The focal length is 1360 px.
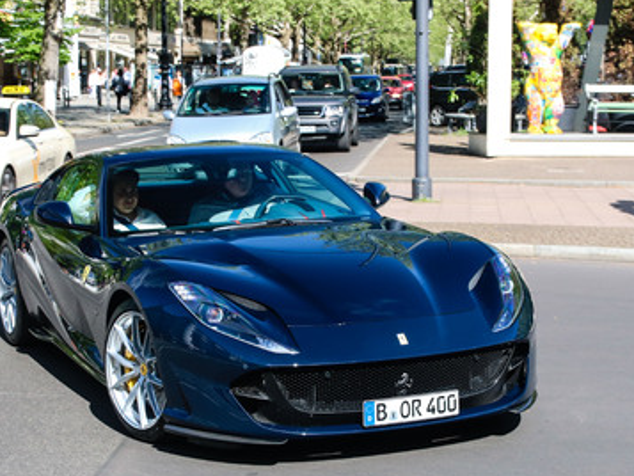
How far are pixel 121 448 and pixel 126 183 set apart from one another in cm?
158

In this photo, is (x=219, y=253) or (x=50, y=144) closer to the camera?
(x=219, y=253)

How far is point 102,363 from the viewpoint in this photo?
664cm

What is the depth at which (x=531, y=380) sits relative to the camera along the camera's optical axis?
6157 millimetres

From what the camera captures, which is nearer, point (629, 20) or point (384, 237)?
point (384, 237)

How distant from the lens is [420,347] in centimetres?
566

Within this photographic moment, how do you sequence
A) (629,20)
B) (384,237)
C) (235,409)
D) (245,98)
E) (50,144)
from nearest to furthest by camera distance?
1. (235,409)
2. (384,237)
3. (50,144)
4. (245,98)
5. (629,20)

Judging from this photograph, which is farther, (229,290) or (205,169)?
(205,169)

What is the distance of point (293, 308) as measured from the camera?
5691mm

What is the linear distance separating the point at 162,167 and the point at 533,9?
203 ft

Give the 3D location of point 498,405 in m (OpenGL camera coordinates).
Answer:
(0.79, -0.73, -5.93)

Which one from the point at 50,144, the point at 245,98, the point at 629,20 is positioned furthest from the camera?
the point at 629,20

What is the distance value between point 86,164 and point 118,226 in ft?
2.82

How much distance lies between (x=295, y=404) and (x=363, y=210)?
6.31 ft

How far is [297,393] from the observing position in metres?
5.60

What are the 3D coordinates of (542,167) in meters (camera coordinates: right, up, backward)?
(4.17, 1.29, -25.21)

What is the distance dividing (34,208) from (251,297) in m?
2.63

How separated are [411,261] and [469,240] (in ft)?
1.68

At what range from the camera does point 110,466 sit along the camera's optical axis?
5.84m

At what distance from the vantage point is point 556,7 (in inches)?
1274

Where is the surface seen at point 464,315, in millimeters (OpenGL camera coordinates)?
(639, -335, -5878)

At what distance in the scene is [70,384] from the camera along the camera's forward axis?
755cm

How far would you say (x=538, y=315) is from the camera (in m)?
9.93
